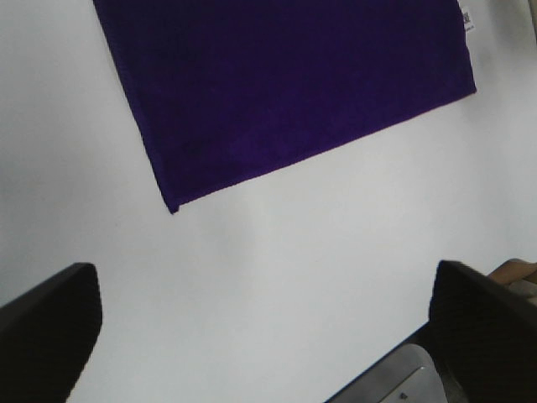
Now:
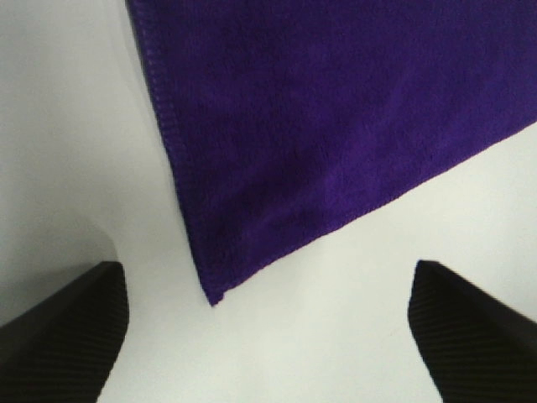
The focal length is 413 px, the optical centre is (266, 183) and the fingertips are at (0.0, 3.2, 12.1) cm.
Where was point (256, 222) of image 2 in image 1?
[197, 165]
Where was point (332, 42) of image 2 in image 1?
[243, 51]
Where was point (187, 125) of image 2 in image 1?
[146, 106]
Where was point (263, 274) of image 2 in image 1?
[206, 200]
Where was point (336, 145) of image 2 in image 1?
[249, 122]
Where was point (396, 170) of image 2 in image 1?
[300, 139]
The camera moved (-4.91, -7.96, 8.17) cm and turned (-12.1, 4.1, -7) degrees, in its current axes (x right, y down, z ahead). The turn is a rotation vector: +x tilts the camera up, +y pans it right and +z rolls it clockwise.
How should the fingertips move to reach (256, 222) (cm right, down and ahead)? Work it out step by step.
Same point in image 1: (197, 165)
Lens distortion: small
Corrected for the turn = (197, 165) rotated by (12.1, -4.1, 7) degrees = (172, 64)
Shift in y = 64 - 222 = -158 px
Pixels from centre = 64 - 183 = -119 px
Depth = (focal length * move down - pixels from centre * move ahead) / shift = (413 * (-7.96) - (-119) * 8.17) / (-158) = (-3287.48 - (-972.23)) / (-158) = -2315.25 / (-158) = 14.7 cm
Right of the camera = (x - centre x) * depth / focal length = (256 - 266) * 14.7 / 413 = -0.4 cm
Down from the camera = (y - centre y) * depth / focal length = (222 - 183) * 14.7 / 413 = 1.4 cm
From the fingertips = (right, down, depth) - fingertips = (-0.4, 1.4, 14.7) - (0.0, 3.2, 12.1) = (-0.4, -1.8, 2.6) cm
Would the fingertips close on that exact spot? no
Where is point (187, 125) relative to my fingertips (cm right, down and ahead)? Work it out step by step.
Same point in image 1: (146, 106)
Lens distortion: small
Corrected for the turn = (146, 106) rotated by (12.1, -4.1, 7) degrees = (120, -10)
Shift in y = -10 - 125 = -135 px
Pixels from centre = -10 - 183 = -193 px
Depth = (focal length * move down - pixels from centre * move ahead) / shift = (413 * (-7.96) - (-193) * 8.17) / (-135) = (-3287.48 - (-1576.81)) / (-135) = -1710.67 / (-135) = 12.7 cm
Right of the camera = (x - centre x) * depth / focal length = (187 - 266) * 12.7 / 413 = -2.4 cm
Down from the camera = (y - centre y) * depth / focal length = (125 - 183) * 12.7 / 413 = -1.8 cm
From the fingertips = (right, down, depth) - fingertips = (-2.4, -1.8, 12.7) - (0.0, 3.2, 12.1) = (-2.4, -5.0, 0.6) cm
Would the fingertips close on that exact spot? no
